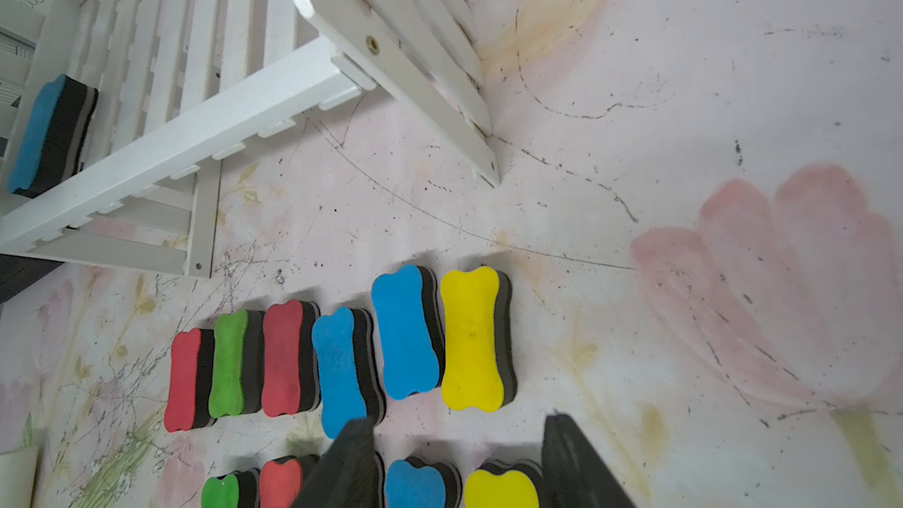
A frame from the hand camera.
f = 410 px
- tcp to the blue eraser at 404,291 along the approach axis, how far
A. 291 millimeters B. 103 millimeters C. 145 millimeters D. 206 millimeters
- C
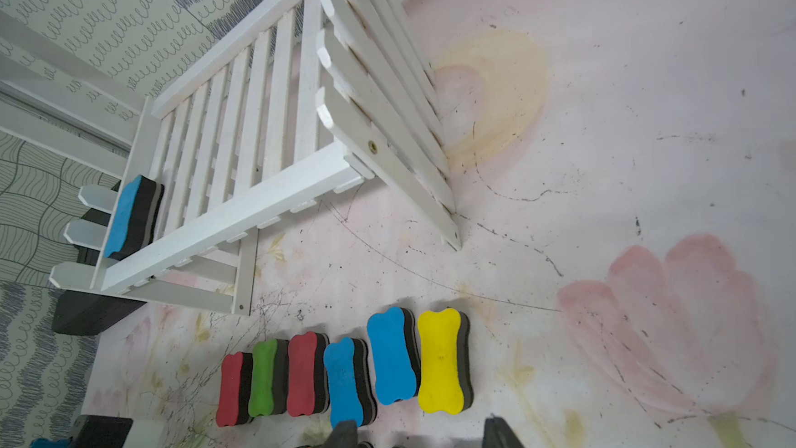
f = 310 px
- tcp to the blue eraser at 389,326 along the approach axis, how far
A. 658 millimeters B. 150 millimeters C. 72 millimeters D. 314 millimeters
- B
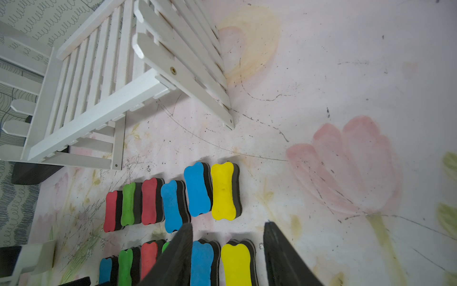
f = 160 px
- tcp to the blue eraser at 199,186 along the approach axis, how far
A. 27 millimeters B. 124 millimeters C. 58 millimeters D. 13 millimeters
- B
